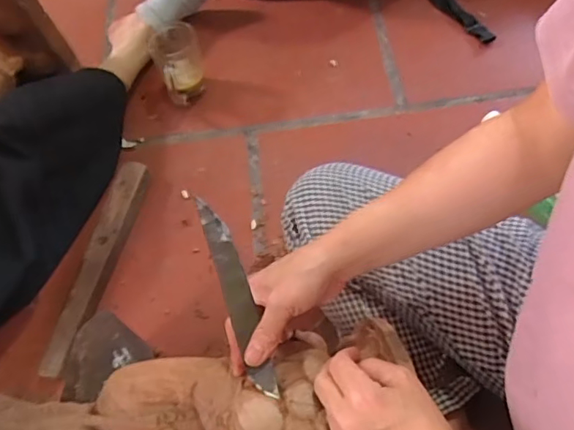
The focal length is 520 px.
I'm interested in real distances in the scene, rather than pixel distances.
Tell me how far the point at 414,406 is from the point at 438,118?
58.9 centimetres

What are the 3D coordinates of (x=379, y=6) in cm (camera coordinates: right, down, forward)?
(18.1, -40.8, 101.7)

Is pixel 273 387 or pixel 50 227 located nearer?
pixel 273 387

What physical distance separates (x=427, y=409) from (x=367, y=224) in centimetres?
15.6

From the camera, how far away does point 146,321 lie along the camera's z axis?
72.0 cm

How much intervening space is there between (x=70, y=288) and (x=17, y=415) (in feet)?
0.824

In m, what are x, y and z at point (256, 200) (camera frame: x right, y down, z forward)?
(-0.046, -0.023, 0.813)

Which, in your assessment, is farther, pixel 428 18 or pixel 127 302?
pixel 428 18

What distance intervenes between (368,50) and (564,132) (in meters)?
0.632

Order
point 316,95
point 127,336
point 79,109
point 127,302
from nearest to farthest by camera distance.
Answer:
point 127,336 < point 127,302 < point 79,109 < point 316,95

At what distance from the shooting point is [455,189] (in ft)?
1.447

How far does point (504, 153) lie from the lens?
16.77 inches

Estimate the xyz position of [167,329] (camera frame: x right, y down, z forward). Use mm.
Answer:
(-161, 154, 714)

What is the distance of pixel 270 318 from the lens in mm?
447

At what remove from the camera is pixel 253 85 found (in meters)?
0.934

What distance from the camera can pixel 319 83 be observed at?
3.043 ft

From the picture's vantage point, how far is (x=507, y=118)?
16.77 inches

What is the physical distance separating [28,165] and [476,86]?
723 millimetres

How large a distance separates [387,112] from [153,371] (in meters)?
0.585

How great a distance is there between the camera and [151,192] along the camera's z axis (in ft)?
2.645

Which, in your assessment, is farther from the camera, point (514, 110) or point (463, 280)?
point (463, 280)

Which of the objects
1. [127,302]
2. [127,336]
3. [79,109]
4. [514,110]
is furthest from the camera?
[79,109]

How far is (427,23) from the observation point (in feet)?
3.220
